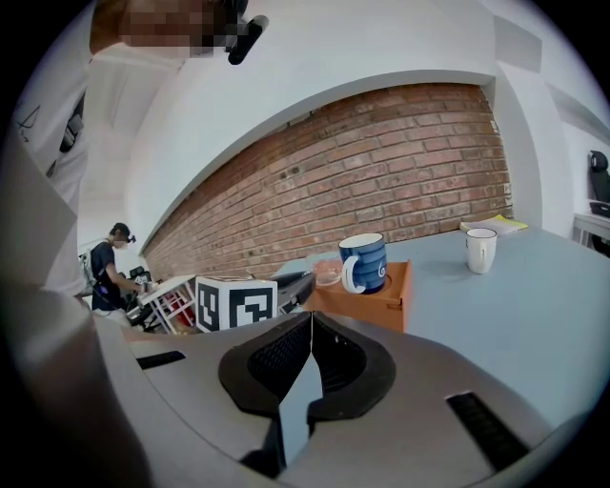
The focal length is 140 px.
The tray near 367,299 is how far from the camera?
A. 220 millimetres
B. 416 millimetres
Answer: A.
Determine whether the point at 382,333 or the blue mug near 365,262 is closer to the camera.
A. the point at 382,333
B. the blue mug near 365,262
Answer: A.
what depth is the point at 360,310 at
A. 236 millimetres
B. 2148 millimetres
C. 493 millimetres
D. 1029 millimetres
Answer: A.
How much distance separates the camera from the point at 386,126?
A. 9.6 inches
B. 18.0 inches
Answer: B.
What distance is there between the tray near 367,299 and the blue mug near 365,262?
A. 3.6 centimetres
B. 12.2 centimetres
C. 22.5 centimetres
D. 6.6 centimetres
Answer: D.
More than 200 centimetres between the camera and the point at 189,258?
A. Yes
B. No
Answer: B.
